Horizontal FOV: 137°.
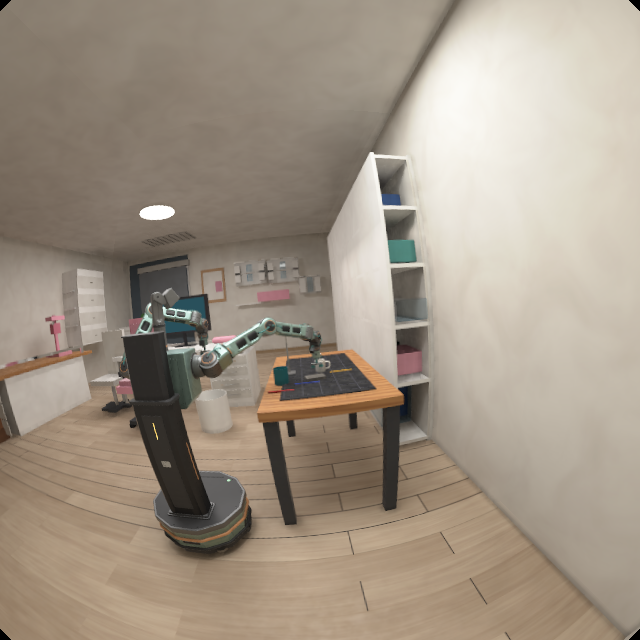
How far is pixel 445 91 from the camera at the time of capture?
3.653 feet

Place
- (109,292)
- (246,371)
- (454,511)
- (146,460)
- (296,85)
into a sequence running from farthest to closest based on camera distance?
(109,292)
(246,371)
(146,460)
(296,85)
(454,511)

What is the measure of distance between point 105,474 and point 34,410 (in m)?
2.152

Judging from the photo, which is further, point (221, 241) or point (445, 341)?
point (221, 241)

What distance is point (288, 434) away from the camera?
238.2cm

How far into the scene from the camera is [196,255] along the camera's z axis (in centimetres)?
655.7

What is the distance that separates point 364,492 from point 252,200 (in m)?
4.220

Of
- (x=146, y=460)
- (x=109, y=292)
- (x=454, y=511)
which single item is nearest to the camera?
(x=454, y=511)

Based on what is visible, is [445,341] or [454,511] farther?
[445,341]

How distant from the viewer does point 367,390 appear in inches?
52.49

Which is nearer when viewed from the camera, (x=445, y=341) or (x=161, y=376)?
(x=161, y=376)

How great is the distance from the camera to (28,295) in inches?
108.61

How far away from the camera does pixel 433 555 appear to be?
872 millimetres

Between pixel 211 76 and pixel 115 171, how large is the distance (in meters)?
1.751

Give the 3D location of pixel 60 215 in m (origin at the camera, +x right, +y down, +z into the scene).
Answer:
(-3.902, -1.571, 2.448)

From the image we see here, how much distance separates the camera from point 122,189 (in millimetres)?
2537

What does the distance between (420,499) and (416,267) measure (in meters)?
1.651

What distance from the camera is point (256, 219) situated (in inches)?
198.57

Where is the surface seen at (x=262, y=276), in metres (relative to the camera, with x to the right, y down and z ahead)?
(-1.429, -1.081, 6.502)

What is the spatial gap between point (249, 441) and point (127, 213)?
388.8 centimetres

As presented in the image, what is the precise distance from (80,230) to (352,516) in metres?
5.609

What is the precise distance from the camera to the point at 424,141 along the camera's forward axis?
5.107 ft

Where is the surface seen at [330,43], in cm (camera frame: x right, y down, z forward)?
(7.0, -183.5, 109.7)
